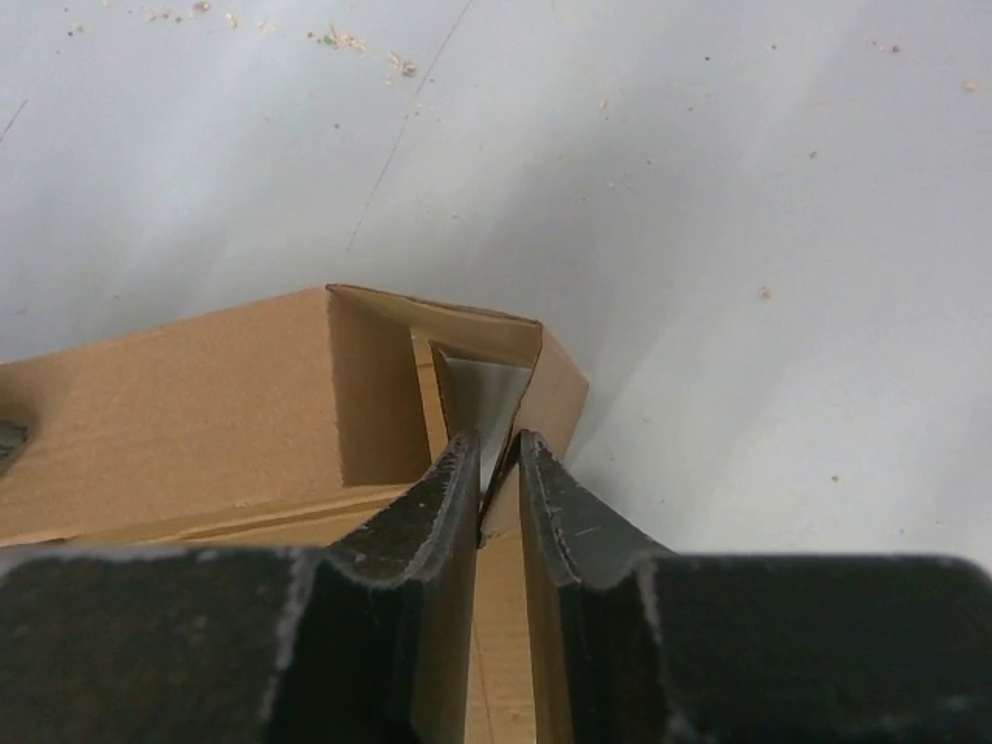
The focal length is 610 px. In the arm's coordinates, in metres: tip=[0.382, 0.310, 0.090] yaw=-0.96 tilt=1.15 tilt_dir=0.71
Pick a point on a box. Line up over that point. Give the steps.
Box: pixel (267, 422)
Spot straight below the gripper: (546, 472)
Error right in the image ≈ -0.053 m
Error up in the image ≈ 0.005 m
Image right, in the arm's axes = (cos(yaw), sin(yaw)) = (cos(-0.96), sin(-0.96)) = (0.574, -0.819)
Image up, in the arm's axes = (-sin(yaw), cos(yaw)) = (0.819, 0.574)
Move = error right × image right + error up × image up = -0.053 × (0.574, -0.819) + 0.005 × (0.819, 0.574) = (-0.026, 0.046) m
Goal = tip + move = (0.382, 0.310) + (-0.026, 0.046) = (0.356, 0.356) m
Length of the move = √((-0.026)² + 0.046²) = 0.053 m
Lined up to begin with (within 0.02 m)? 0.053 ≥ 0.02, so no
